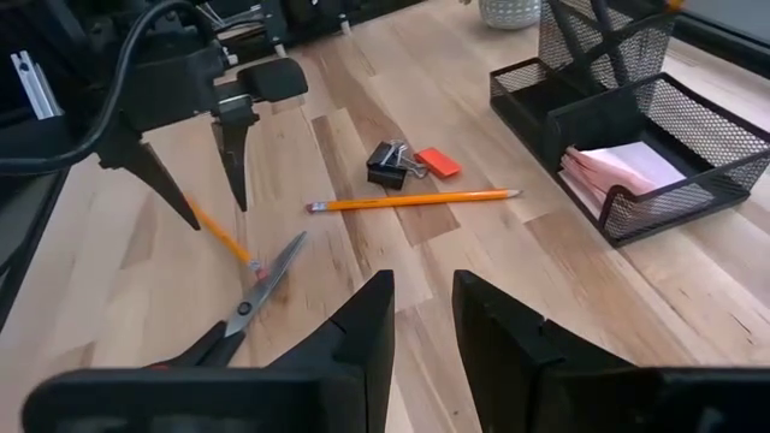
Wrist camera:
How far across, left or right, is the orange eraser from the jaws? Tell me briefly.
Maybe 33 mm right.
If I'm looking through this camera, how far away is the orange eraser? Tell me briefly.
358 mm, roughly.
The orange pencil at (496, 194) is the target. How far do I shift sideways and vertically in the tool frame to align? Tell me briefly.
The gripper should go 74 mm right and 40 mm down.
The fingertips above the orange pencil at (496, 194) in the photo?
No.
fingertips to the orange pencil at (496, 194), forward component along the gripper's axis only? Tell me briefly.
Roughly 218 mm.
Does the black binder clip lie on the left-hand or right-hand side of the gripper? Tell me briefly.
Easy: left.
